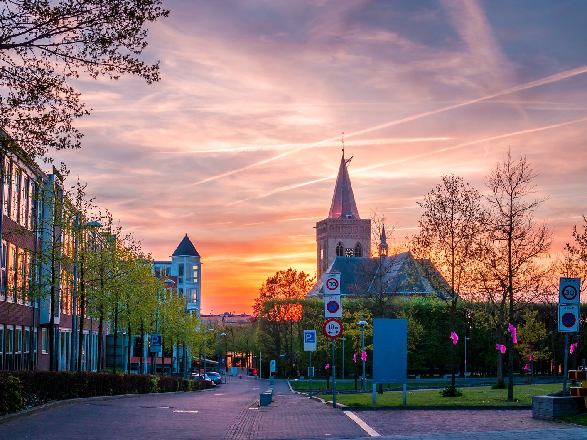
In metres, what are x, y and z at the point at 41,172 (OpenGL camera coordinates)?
(-13.72, 2.57, -39.66)

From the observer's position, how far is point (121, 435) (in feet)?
45.2

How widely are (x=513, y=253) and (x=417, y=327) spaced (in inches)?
1500

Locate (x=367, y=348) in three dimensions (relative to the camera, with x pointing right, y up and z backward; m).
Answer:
(5.61, -9.78, -56.07)

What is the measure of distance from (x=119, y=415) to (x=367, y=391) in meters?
28.6

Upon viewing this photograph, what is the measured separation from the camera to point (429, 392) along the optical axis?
1468 inches

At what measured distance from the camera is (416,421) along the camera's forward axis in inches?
696

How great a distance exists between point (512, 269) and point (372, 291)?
4511 centimetres

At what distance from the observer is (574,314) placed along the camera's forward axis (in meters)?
17.1

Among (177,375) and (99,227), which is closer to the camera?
(99,227)

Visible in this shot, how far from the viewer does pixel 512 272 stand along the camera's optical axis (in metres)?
27.7

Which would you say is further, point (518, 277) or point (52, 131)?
point (518, 277)

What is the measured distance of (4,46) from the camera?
1190 cm

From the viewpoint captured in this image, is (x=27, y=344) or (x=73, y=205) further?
(x=27, y=344)

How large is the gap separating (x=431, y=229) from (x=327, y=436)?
2033 centimetres

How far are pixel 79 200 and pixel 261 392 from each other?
29018mm

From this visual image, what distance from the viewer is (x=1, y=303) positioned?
33.4m

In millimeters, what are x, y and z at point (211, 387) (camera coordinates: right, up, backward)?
(-7655, -15600, -68043)

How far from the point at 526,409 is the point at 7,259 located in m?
24.2

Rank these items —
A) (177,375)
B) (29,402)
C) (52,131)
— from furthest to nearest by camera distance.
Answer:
(177,375) → (29,402) → (52,131)

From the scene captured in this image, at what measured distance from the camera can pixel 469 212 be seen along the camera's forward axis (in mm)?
32543

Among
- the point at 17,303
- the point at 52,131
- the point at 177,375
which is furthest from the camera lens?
the point at 177,375

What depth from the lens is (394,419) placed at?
18.4 metres
